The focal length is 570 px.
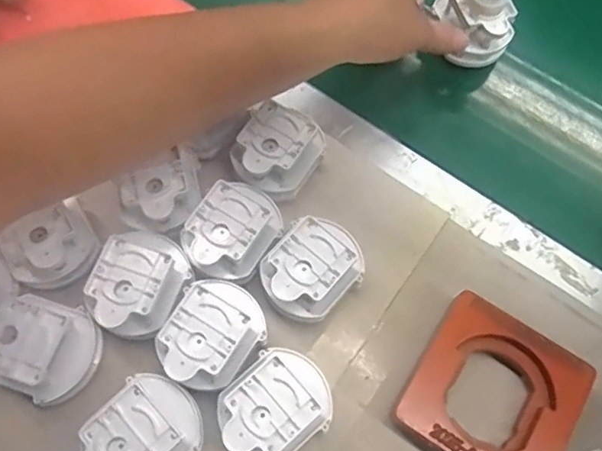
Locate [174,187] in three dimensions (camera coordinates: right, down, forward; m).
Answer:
(-0.085, -0.026, 0.382)

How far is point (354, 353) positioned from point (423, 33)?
0.23 m

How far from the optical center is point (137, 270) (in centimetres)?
35.7

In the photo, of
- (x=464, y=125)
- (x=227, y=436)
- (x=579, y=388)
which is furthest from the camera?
(x=464, y=125)

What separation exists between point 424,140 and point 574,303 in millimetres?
208

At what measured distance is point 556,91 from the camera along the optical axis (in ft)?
1.61

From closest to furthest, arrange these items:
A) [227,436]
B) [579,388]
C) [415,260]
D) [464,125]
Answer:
1. [227,436]
2. [579,388]
3. [415,260]
4. [464,125]

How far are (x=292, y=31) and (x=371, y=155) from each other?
0.464 ft

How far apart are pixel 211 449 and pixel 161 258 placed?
128 mm

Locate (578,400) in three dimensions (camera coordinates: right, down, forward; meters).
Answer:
(0.176, 0.111, 0.358)

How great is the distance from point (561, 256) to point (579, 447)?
135 mm

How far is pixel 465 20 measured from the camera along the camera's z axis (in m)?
0.45

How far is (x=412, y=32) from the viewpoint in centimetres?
38.0

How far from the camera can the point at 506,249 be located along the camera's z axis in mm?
426

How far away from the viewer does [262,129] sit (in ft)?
1.31

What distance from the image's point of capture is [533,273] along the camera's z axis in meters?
0.42

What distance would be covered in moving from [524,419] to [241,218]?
0.23 m

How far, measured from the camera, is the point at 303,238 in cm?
37.2

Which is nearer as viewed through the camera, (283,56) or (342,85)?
(283,56)

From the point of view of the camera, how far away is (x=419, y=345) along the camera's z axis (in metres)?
0.39

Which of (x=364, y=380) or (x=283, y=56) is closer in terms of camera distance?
(x=283, y=56)

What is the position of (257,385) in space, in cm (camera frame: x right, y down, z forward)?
(-2.6, 9.5, 33.7)

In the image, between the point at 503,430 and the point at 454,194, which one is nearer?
the point at 503,430
